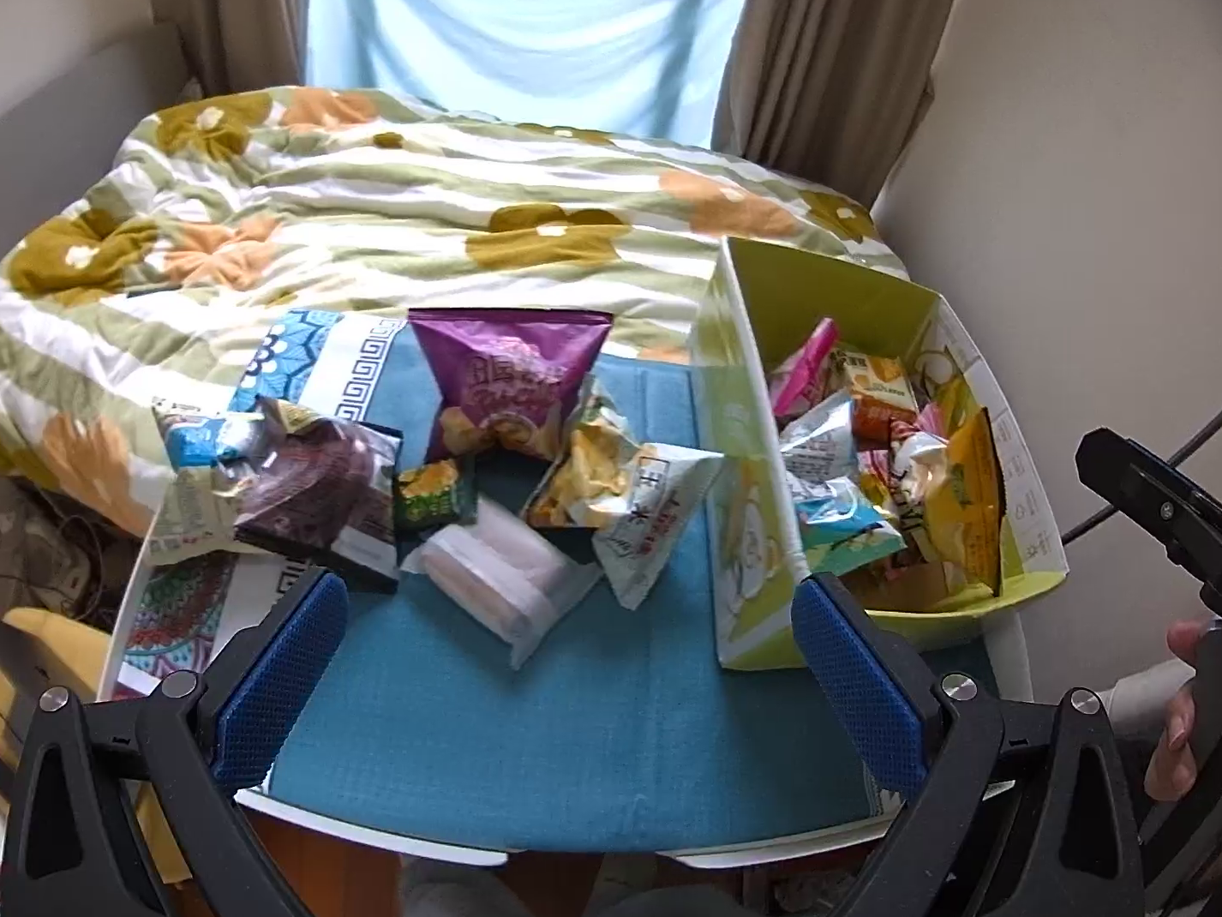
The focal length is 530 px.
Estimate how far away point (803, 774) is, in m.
0.28
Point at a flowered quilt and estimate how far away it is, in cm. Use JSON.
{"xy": [403, 225], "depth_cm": 88.9}
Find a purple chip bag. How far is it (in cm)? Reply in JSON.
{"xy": [510, 380], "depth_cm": 34.8}
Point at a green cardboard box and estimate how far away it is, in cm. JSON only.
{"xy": [745, 500], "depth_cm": 31.0}
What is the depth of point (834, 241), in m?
1.01
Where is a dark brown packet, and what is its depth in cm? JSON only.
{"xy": [321, 491], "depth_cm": 28.8}
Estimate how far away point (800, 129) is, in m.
1.19
